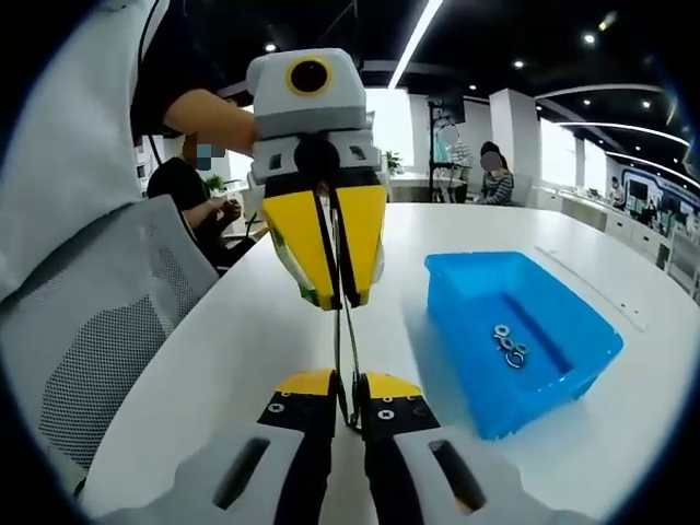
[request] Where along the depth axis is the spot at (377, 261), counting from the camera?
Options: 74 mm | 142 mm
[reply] 74 mm
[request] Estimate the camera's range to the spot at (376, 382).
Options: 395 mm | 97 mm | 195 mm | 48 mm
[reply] 97 mm
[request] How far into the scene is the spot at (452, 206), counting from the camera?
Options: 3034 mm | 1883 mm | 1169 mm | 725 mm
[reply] 725 mm
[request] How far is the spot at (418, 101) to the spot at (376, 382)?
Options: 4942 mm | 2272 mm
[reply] 4942 mm
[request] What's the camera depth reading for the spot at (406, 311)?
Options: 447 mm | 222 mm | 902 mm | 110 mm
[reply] 222 mm
